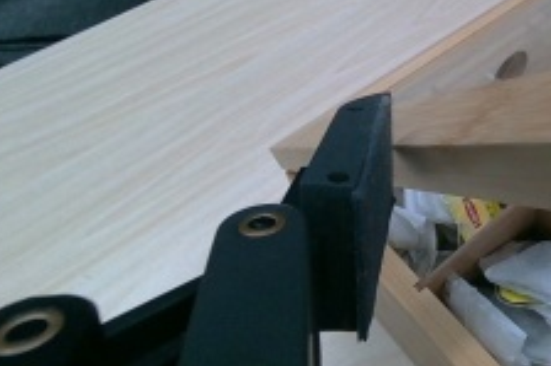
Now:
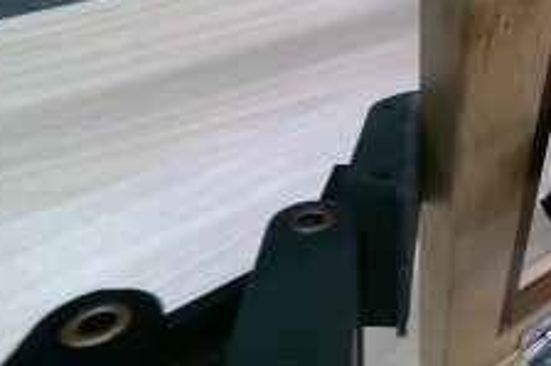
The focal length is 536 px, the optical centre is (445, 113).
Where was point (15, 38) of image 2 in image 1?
[23, 71]
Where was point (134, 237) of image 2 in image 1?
[119, 169]
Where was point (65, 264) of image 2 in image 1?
[76, 193]
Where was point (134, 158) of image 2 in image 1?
[113, 124]
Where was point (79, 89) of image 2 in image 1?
[71, 92]
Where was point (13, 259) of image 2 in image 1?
[42, 197]
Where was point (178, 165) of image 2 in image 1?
[144, 122]
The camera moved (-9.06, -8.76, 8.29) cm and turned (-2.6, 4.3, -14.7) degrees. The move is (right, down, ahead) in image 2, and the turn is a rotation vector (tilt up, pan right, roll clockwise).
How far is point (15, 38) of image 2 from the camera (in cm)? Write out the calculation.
Same point in image 1: (23, 71)
Lens distortion: small
With the camera's turn undone = (23, 71) rotated by (2.6, -4.3, 14.7) degrees = (-20, -76)
Disparity in y = -76 − 38 = -114 px
Pixels from centre = -76 − 113 = -189 px
Depth = (focal length × move down − pixels from centre × move ahead) ÷ disparity = (536 × (-8.76) − (-189) × 8.29) ÷ (-114) = (-4695.36 − (-1566.81)) ÷ (-114) = -3128.55 ÷ (-114) = 27.4 cm
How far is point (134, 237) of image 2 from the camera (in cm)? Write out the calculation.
Same point in image 1: (119, 169)
Lens distortion: small
With the camera's turn undone = (119, 169) rotated by (2.6, -4.3, 14.7) degrees = (61, 53)
Disparity in y = 53 − 237 = -184 px
Pixels from centre = 53 − 113 = -60 px
Depth = (focal length × move down − pixels from centre × move ahead) ÷ disparity = (536 × (-8.76) − (-60) × 8.29) ÷ (-184) = (-4695.36 − (-497.4)) ÷ (-184) = -4197.96 ÷ (-184) = 22.8 cm
